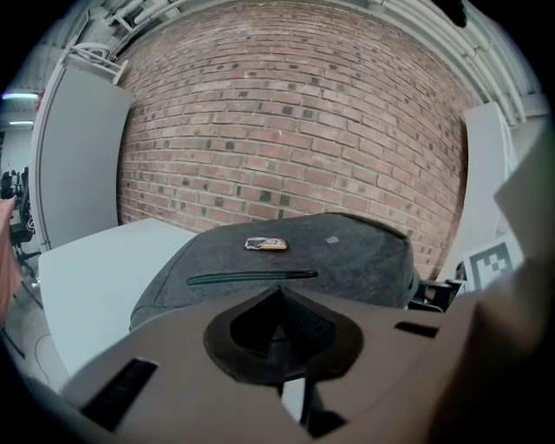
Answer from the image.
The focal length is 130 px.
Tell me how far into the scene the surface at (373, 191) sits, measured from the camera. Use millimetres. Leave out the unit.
460

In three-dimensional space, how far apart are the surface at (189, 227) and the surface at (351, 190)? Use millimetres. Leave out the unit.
743

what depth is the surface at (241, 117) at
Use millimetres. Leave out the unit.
434

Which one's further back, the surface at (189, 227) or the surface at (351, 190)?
surface at (189, 227)

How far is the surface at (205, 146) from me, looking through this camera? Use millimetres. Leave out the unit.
473

